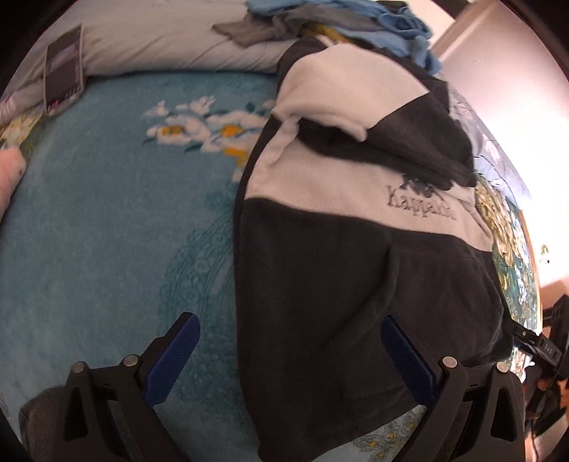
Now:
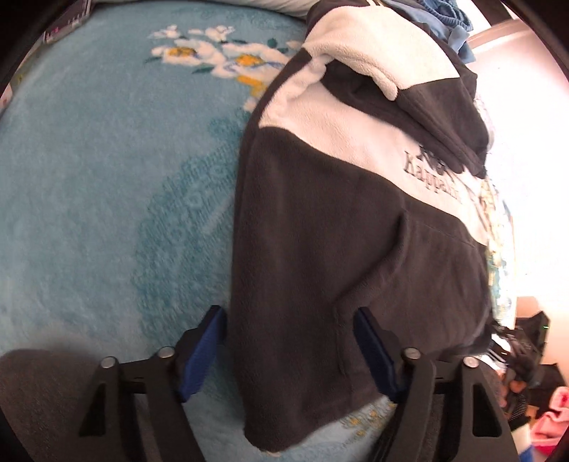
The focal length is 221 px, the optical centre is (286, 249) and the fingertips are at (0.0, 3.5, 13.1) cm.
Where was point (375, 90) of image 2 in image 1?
[345, 136]
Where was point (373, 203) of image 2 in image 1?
[357, 245]
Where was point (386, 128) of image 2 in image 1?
[363, 169]
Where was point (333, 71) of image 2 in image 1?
[305, 127]
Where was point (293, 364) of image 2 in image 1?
[296, 394]
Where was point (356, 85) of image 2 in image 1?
[329, 134]
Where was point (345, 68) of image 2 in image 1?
[313, 124]
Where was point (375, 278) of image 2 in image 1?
[367, 313]
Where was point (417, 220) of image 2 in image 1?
[406, 249]
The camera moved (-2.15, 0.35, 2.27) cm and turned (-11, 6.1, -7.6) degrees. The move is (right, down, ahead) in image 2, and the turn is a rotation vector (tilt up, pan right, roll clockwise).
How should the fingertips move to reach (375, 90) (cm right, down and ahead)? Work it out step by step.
Same point in image 1: (345, 136)
Lens distortion: too large to triangulate
Depth by eye ≈ 14.9 cm
Right of the camera ≈ 8.0 cm
Down from the camera ≈ -14.4 cm
Offset = (right, down, depth) − fingertips = (8.0, -14.4, 14.9) − (0.0, 3.5, 13.1) = (8.0, -17.9, 1.8) cm
Is that point where the fingertips would close? no
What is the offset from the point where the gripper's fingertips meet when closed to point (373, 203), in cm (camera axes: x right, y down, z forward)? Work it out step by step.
Same point in image 1: (357, 245)
Lens distortion: too large to triangulate
Depth by eye ≈ 14.9 cm
Right of the camera ≈ 6.3 cm
Down from the camera ≈ -3.4 cm
Offset = (right, down, depth) − fingertips = (6.3, -3.4, 14.9) − (0.0, 3.5, 13.1) = (6.3, -6.9, 1.8) cm
Is that point where the fingertips would close? no
